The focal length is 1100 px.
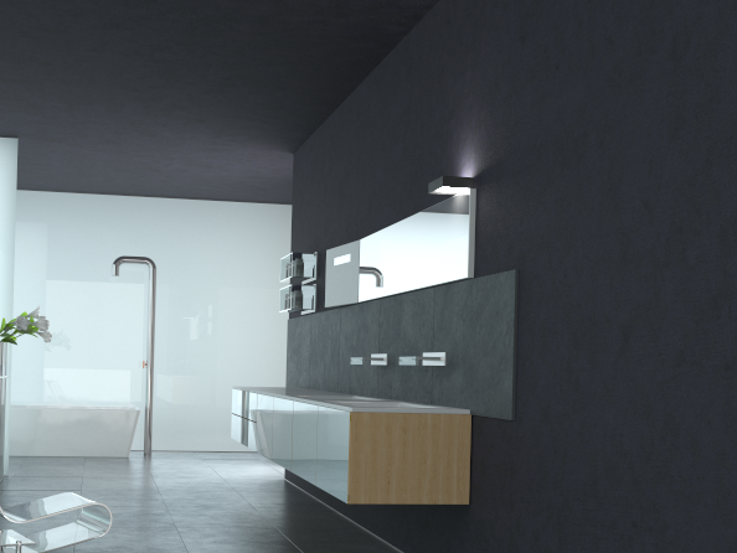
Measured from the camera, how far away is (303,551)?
7677 millimetres

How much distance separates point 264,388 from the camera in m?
10.8

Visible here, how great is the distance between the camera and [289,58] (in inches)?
354

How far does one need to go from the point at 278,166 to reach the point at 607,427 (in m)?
9.41

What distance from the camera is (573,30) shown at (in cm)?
541

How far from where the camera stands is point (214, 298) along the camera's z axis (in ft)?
53.8

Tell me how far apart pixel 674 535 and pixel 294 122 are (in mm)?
7732

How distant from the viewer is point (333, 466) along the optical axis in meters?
6.67

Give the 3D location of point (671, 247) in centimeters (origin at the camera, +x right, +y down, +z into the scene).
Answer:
(118, -11, 438)

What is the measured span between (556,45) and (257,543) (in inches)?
167

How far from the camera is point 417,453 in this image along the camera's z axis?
638cm

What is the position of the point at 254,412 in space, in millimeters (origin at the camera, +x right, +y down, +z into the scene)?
(-1040, 1245, 9986)

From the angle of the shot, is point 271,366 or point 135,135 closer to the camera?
point 135,135

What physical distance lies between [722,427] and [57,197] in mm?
13447

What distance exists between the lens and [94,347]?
15.9 m

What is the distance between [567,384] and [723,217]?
1431 mm

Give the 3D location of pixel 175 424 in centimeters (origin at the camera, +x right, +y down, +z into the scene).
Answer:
(-287, 220, 1613)

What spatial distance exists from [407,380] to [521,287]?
2.11 m

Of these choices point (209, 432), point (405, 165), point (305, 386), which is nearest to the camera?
point (405, 165)

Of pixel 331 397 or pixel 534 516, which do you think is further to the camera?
pixel 331 397

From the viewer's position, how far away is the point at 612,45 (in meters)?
5.00

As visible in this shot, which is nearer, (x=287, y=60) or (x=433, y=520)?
(x=433, y=520)

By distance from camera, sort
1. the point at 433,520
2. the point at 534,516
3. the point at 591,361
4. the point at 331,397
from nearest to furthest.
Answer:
the point at 591,361, the point at 534,516, the point at 433,520, the point at 331,397
